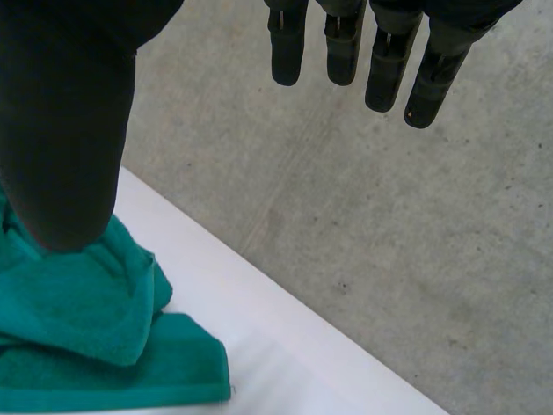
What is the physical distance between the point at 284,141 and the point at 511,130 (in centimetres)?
38.5

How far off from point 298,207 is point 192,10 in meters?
0.50

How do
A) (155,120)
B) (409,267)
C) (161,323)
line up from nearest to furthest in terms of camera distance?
1. (161,323)
2. (409,267)
3. (155,120)

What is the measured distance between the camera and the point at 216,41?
74.3cm

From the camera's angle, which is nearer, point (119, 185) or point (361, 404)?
point (361, 404)

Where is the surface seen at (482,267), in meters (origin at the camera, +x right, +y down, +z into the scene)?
(0.337, 0.099, 0.567)

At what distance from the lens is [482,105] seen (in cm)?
55.8

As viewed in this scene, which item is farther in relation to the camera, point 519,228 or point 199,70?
point 199,70

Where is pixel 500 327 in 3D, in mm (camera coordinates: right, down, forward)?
(363, 194, 560)

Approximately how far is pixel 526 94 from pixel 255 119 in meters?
0.47

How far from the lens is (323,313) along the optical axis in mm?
671

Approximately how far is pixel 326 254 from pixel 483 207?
0.28 metres

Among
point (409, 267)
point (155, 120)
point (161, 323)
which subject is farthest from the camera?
point (155, 120)

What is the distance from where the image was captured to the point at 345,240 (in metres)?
0.65

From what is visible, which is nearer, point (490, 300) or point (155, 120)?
point (490, 300)

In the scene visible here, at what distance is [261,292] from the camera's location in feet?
2.11

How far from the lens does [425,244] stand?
599 millimetres

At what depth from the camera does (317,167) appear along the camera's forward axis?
0.67 m

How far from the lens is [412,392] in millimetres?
589

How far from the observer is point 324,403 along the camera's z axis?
46.5 centimetres

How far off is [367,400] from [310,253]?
26.7 cm

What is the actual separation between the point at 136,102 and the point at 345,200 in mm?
558

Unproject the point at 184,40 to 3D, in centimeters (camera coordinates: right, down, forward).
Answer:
(-20.9, -37.7, 77.5)
